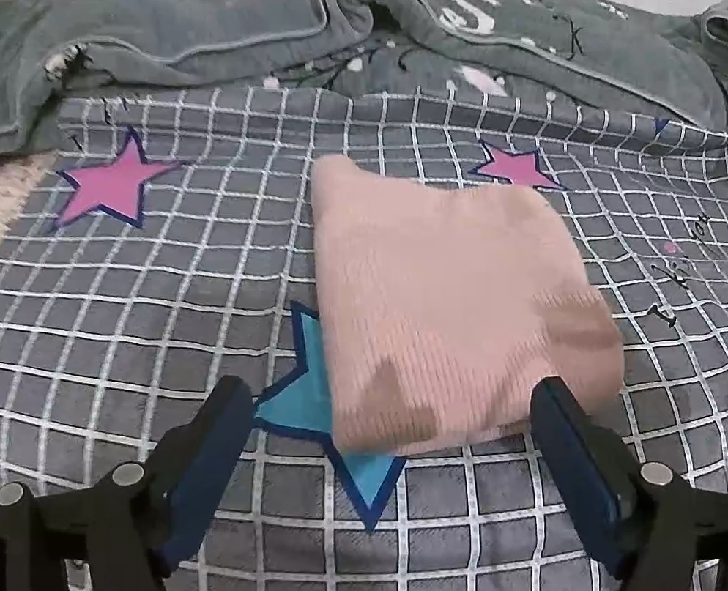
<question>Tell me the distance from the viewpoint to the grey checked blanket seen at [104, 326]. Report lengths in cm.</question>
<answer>Approx. 31.4 centimetres.</answer>
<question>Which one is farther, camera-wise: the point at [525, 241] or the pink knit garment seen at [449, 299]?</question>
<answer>The point at [525, 241].</answer>
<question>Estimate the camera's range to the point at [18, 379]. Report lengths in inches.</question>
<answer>Approx. 10.7 inches.</answer>
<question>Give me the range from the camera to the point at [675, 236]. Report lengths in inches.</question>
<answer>Approx. 17.3 inches.</answer>
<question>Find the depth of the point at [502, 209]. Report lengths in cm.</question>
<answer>Approx. 36.9 centimetres.</answer>
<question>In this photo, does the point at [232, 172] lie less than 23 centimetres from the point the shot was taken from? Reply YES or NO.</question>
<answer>NO.</answer>
